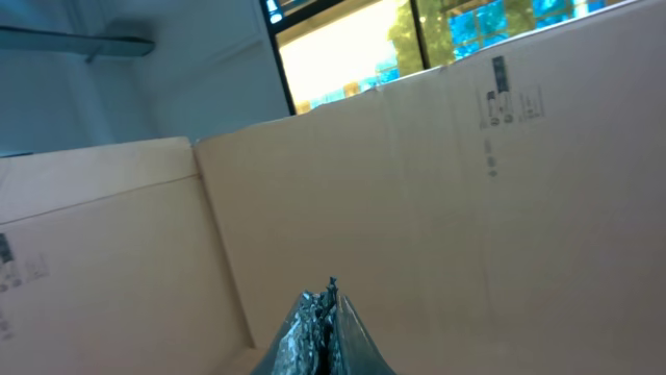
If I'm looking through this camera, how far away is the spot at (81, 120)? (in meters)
3.733

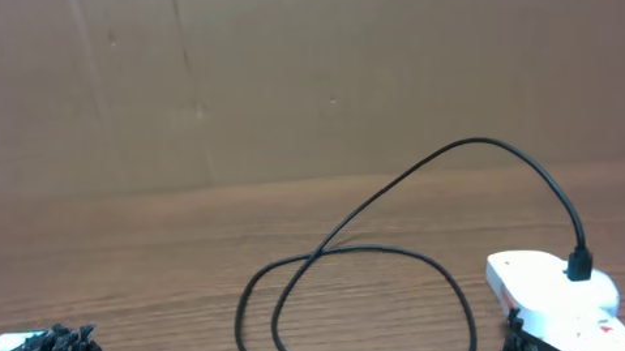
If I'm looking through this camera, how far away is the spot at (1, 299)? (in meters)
0.421

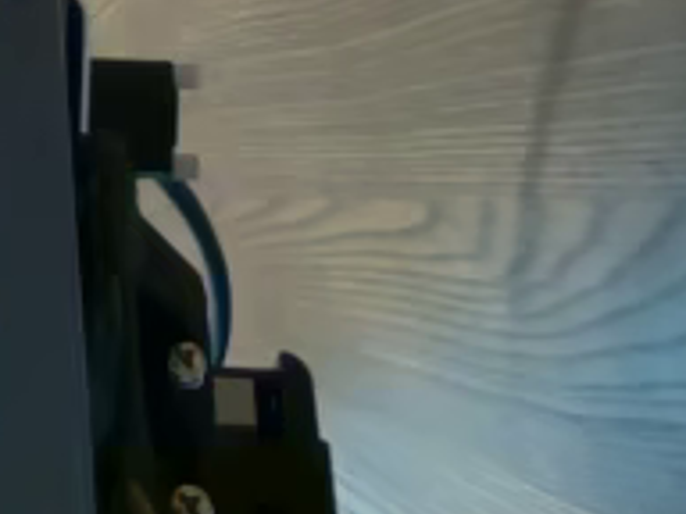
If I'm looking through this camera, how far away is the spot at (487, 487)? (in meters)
0.529

